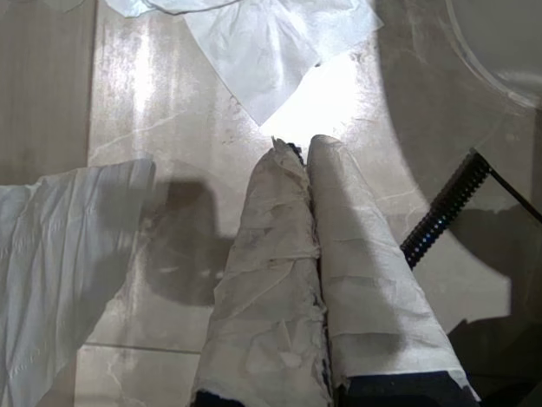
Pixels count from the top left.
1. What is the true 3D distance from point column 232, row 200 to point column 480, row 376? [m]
0.331 meters
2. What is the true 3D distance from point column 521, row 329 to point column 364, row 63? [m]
0.331 meters
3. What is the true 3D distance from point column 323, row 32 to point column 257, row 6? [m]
0.072 meters
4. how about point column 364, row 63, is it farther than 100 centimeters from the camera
no
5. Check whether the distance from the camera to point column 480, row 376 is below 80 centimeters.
yes
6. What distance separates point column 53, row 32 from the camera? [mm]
465 millimeters
